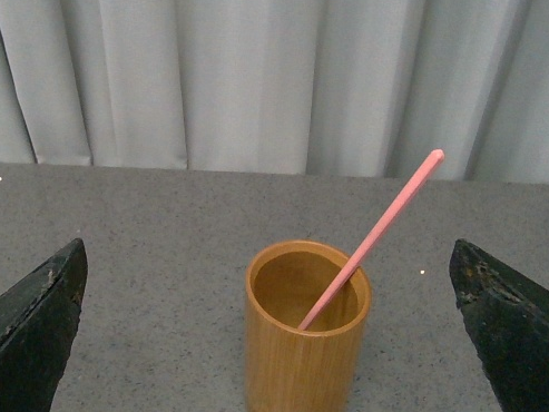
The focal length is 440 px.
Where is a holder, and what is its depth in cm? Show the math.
Location: (307, 369)
Opposite edges: (246, 326), (364, 326)
Apparent size = 364 − 246 = 118 px
True size ≈ 7.5 cm
Depth = focal length × true size ÷ apparent size = 440 × 7.5 ÷ 118 = 28.0 cm
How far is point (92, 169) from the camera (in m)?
0.634
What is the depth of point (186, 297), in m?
0.440
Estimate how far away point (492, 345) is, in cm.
8.6
